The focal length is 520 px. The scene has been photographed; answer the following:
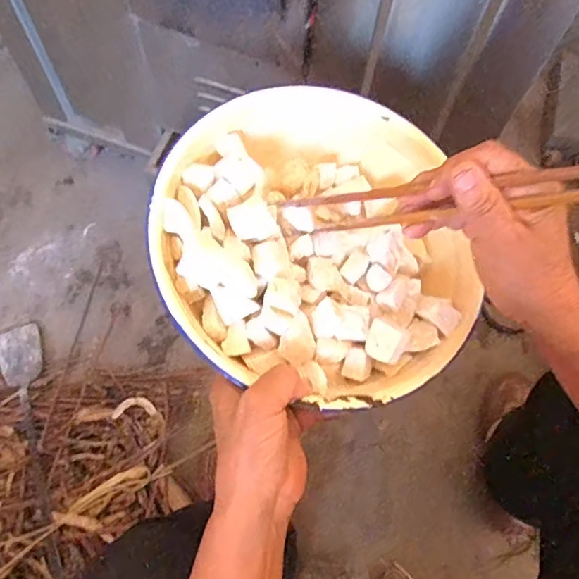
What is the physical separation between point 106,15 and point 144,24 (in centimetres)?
5.3

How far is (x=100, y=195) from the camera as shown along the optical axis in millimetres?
914

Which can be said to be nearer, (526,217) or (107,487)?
(526,217)

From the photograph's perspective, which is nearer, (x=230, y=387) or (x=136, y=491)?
(x=230, y=387)

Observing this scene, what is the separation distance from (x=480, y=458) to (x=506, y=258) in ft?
1.739

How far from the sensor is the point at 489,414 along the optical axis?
75.0 cm

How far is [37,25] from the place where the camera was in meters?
0.671

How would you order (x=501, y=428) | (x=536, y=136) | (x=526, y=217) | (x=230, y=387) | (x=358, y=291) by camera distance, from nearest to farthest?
(x=526, y=217), (x=230, y=387), (x=358, y=291), (x=501, y=428), (x=536, y=136)

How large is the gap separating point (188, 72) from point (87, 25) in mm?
134

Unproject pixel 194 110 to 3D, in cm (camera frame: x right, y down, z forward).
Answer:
(-12.7, -23.9, 70.1)

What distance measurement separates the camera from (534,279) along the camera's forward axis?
0.306 m

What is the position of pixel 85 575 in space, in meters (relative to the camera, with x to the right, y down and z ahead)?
(-0.252, 0.354, 0.648)

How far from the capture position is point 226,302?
14.73 inches

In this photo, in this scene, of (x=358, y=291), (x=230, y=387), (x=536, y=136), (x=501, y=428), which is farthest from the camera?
(x=536, y=136)

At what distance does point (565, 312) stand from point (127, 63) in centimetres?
60.6

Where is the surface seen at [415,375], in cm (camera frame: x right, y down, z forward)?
(9.0, 6.2, 37.6)

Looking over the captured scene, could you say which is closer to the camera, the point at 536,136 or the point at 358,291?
the point at 358,291

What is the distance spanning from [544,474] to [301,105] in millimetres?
592

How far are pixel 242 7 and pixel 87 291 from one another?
0.526m

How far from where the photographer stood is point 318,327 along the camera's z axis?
38.0 centimetres

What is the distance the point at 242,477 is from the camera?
307 mm

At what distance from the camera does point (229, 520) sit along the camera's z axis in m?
0.301

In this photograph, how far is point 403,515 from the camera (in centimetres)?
75.0
